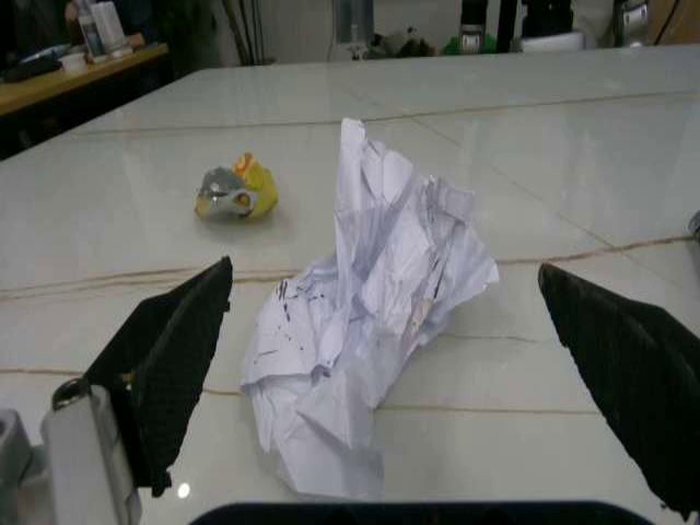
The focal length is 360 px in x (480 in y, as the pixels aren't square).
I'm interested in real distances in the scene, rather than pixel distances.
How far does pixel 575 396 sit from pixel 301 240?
0.23 m

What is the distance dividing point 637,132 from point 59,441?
1.661ft

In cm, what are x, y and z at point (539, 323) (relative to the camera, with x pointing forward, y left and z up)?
(22.3, -12.2, -3.1)

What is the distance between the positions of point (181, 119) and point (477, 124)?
522 mm

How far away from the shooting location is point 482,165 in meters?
0.38

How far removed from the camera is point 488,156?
392 mm

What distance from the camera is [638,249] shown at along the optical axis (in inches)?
10.14

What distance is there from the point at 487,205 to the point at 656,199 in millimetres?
135

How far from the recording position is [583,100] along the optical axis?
468 mm

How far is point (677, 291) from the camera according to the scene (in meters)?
0.23

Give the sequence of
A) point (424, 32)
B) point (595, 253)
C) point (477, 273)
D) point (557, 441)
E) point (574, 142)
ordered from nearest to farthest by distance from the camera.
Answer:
point (557, 441)
point (477, 273)
point (595, 253)
point (574, 142)
point (424, 32)

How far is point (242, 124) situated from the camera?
58.8cm

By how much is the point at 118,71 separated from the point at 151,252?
1467 millimetres

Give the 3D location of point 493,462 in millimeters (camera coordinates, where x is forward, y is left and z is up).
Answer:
(170, -71, -74)

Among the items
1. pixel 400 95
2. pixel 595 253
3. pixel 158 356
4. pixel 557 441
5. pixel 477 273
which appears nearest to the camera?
pixel 158 356

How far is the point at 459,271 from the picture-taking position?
8.21 inches

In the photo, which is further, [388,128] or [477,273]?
[388,128]

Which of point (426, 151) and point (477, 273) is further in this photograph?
point (426, 151)

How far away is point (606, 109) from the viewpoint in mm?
437

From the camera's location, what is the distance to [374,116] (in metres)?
0.53

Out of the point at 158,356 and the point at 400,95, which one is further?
the point at 400,95

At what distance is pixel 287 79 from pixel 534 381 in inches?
27.55

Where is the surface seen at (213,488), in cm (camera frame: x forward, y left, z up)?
(17.9, 6.8, -8.8)
